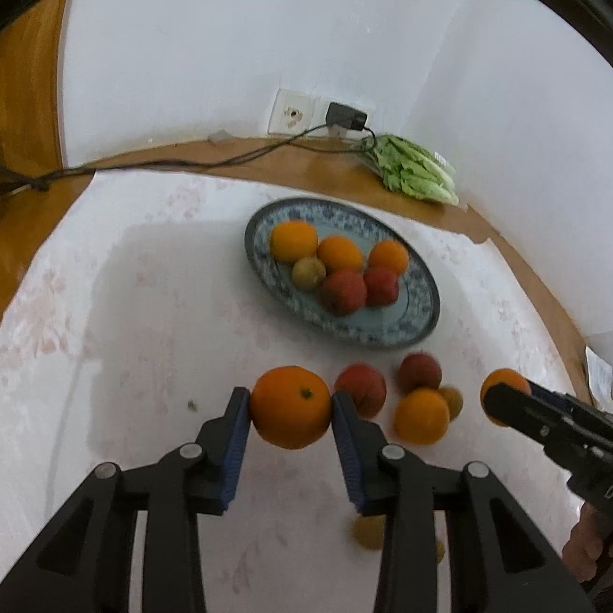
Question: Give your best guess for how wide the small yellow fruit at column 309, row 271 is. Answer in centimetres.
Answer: 2.5 cm

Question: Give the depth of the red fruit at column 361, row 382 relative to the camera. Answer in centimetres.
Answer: 15.0 cm

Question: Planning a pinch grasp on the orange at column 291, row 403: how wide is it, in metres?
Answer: 0.032 m

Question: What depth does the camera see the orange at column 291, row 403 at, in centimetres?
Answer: 10.5 cm

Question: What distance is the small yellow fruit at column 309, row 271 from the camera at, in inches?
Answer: 7.7 in

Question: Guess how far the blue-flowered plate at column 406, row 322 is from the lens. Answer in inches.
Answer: 8.6 in

